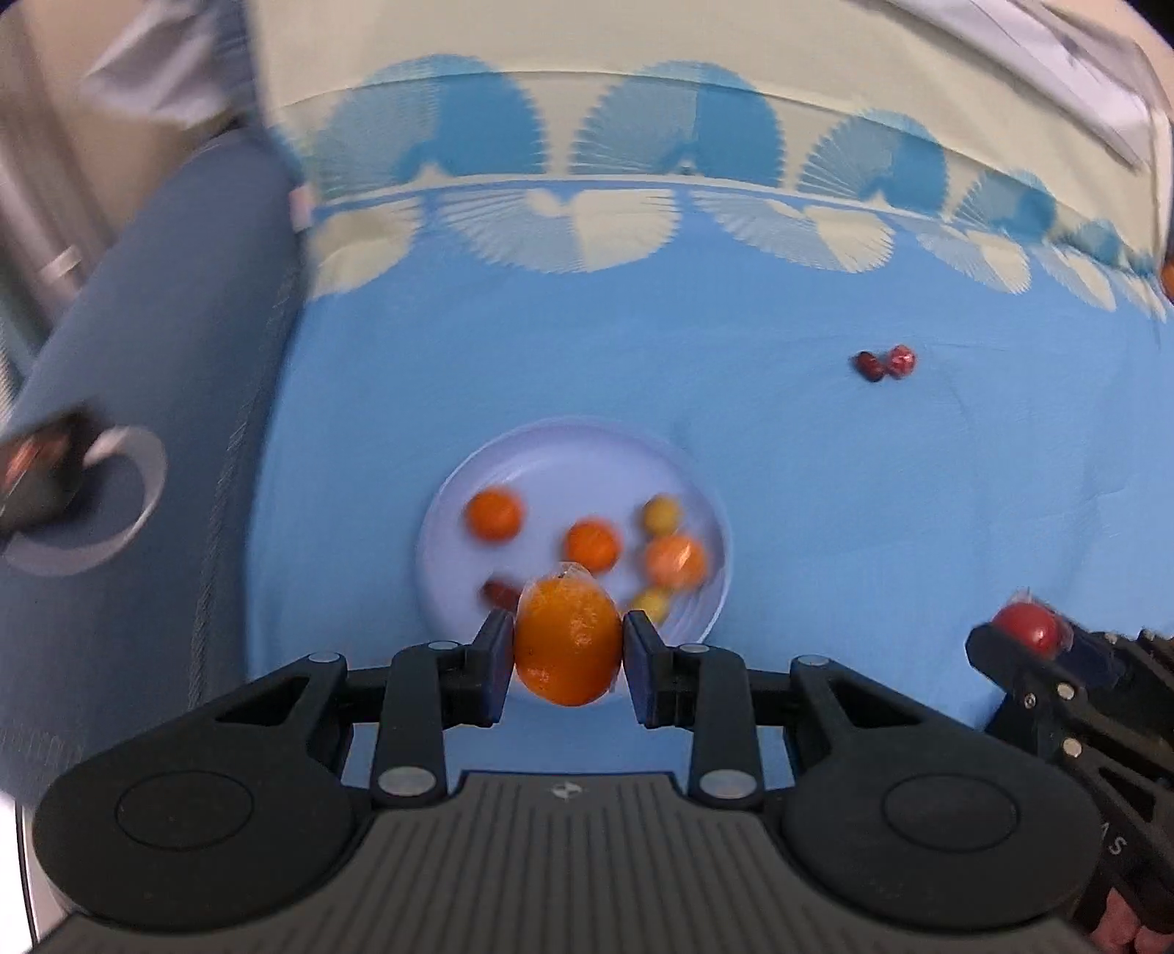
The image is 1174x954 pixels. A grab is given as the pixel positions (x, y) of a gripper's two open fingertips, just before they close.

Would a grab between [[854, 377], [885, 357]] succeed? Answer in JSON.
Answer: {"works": false, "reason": "blocked"}

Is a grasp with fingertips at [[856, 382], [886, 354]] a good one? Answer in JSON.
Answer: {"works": false, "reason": "blocked"}

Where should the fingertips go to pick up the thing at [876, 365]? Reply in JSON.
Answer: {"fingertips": [[846, 352], [891, 382]]}

